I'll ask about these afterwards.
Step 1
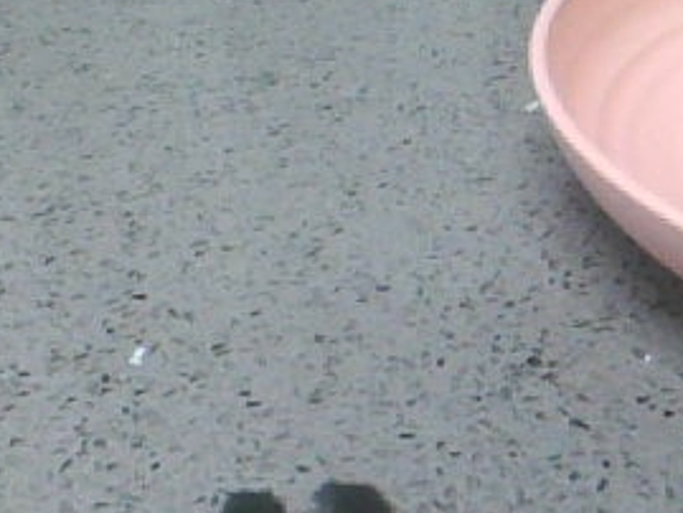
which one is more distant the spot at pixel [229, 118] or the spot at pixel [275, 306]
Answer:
The spot at pixel [229, 118]
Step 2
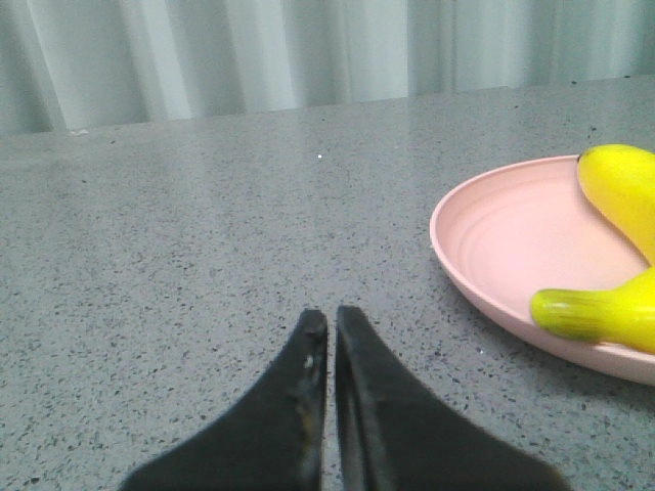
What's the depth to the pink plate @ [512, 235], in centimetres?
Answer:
30 cm
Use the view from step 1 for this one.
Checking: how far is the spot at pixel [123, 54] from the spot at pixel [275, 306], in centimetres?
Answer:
13 cm
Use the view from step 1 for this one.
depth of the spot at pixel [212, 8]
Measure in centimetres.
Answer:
35 cm
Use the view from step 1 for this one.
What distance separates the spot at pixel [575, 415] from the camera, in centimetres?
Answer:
20 cm
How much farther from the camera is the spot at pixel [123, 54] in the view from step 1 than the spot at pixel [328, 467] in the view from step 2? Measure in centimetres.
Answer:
15 cm
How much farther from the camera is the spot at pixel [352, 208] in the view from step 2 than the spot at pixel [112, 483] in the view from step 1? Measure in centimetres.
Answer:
18 cm
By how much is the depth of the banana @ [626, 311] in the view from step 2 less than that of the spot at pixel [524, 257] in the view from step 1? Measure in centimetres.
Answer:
7 cm
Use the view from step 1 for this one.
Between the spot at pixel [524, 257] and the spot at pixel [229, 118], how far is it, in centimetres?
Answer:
9 cm
